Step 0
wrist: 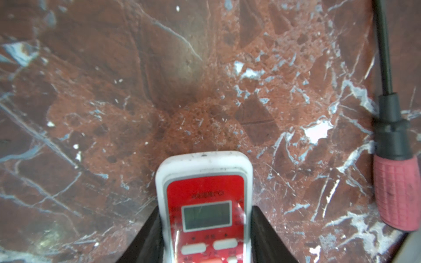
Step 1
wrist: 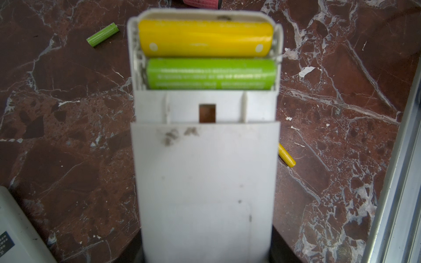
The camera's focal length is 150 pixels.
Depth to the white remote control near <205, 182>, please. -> 5.1 centimetres.
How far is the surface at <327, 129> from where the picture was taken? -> 20.6 centimetres.
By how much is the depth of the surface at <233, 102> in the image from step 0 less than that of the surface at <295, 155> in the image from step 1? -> 10.8 centimetres.
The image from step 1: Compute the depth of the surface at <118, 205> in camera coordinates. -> 18.0 centimetres.
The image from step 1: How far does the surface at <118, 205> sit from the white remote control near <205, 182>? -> 18.3 centimetres.
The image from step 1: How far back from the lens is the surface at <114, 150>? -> 18.9 centimetres.
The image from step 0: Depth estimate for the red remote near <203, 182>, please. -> 7.8 centimetres.
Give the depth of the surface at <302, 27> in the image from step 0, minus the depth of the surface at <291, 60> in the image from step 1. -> -13.1 centimetres.
